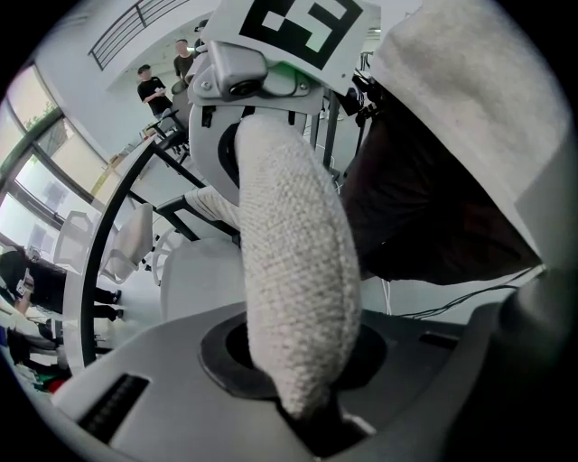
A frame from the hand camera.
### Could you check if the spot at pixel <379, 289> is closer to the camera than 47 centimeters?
no

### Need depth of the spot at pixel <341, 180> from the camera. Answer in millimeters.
1070 millimeters

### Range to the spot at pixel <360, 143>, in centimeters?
97.1 centimeters

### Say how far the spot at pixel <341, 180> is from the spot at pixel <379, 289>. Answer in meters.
0.879 meters

